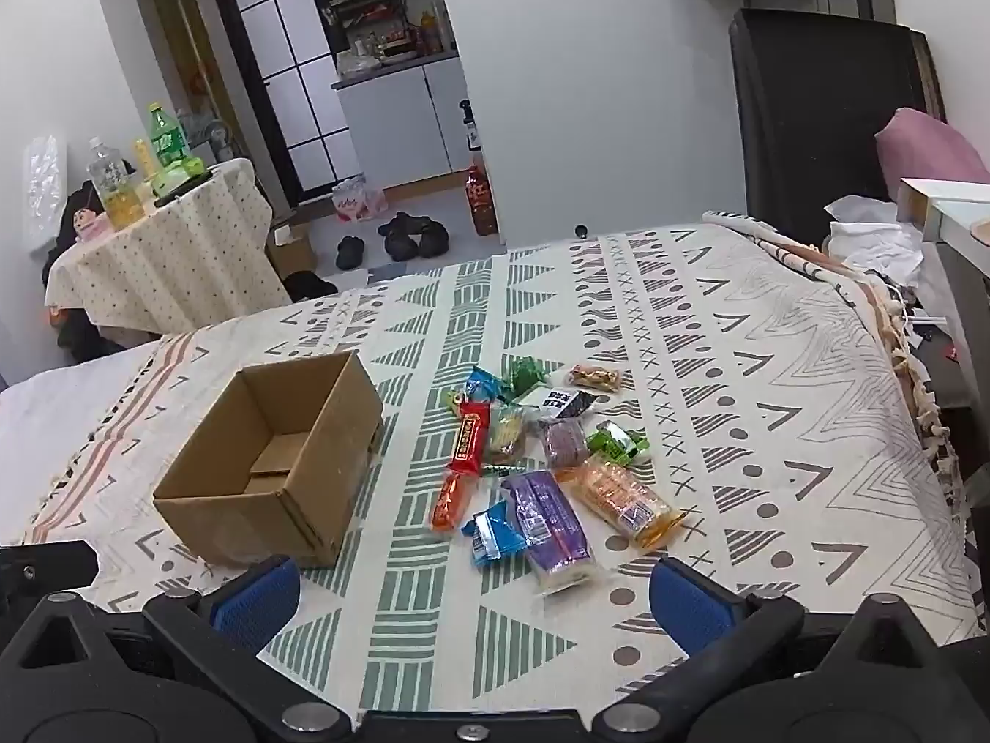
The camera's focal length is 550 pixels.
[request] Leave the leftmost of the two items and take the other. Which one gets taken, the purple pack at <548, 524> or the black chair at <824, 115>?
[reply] the black chair
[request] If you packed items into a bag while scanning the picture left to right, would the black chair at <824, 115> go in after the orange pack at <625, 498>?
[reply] yes
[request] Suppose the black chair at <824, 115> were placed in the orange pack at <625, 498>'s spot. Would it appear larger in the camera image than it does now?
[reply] yes
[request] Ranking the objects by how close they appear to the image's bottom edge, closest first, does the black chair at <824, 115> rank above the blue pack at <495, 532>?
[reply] no
